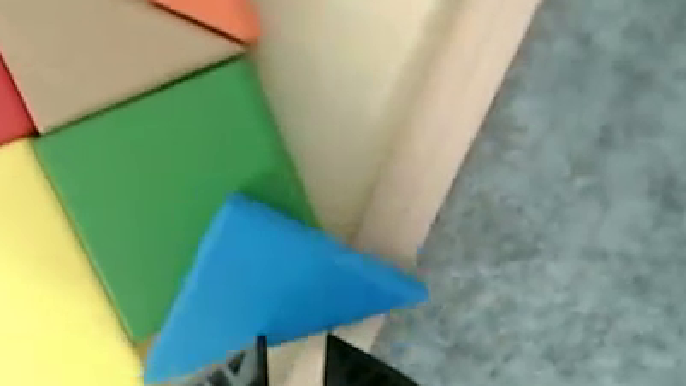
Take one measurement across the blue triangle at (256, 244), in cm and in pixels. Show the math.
Actual span ≈ 2.5 cm
Edge pixels: (241, 193), (286, 340)
Apparent span = sqrt((286 - 241)^2 + (340 - 193)^2) = 154 px
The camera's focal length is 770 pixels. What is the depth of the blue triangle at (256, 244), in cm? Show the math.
Depth = focal length * actual span / apparent span = 770 * 2.5 / 154 = 12.5 cm
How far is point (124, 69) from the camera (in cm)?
11.5
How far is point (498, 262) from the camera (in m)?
0.132
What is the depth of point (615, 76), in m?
0.123
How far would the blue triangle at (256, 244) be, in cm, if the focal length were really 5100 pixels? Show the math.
Depth = focal length * actual span / apparent span = 5100 * 2.5 / 154 = 82.8 cm
